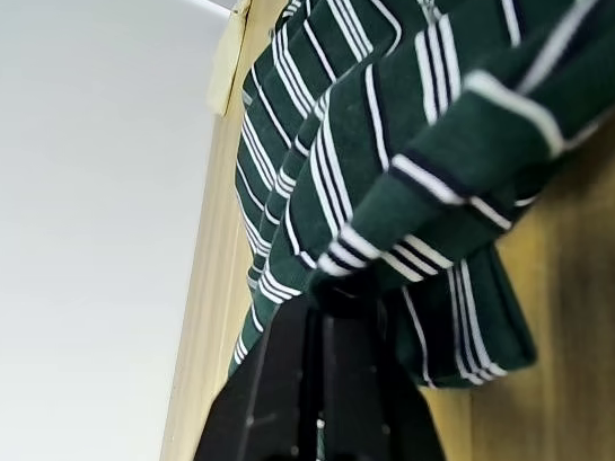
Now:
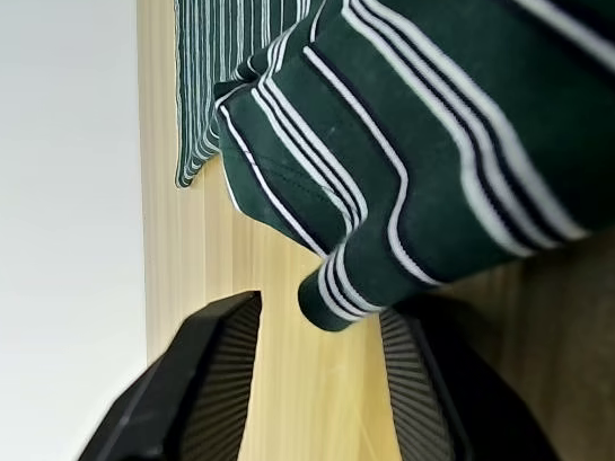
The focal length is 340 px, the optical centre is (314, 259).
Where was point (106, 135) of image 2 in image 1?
[169, 326]
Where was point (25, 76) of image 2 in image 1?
[112, 277]
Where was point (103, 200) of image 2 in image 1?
[152, 388]
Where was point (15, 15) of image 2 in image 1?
[115, 229]
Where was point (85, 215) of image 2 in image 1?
[132, 405]
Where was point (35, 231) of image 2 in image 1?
[81, 423]
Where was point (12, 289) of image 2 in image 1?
out of view
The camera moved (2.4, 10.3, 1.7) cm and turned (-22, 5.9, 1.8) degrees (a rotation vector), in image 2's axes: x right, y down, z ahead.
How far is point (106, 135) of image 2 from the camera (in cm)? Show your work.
In image 1: (169, 326)
Lens distortion: small
Corrected for the turn = (169, 326) rotated by (22, -5.9, -1.8) degrees = (126, 199)
Parallax in y = 199 - 135 = 64 px
Pixels from centre = 199 - 259 = -60 px
Depth = (focal length * move down - pixels from centre * move ahead) / parallax = (340 * 10.3 - (-60) * 1.7) / 64 = (3502 - (-102)) / 64 = 3604 / 64 = 56.3 cm
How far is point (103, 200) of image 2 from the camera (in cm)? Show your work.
In image 1: (152, 388)
Lens distortion: small
Corrected for the turn = (152, 388) rotated by (22, -5.9, -1.8) degrees = (122, 260)
Parallax in y = 260 - 200 = 60 px
Pixels from centre = 260 - 259 = 1 px
Depth = (focal length * move down - pixels from centre * move ahead) / parallax = (340 * 10.3 - 1 * 1.7) / 60 = (3502 - 1.7) / 60 = 3500.3 / 60 = 58.3 cm
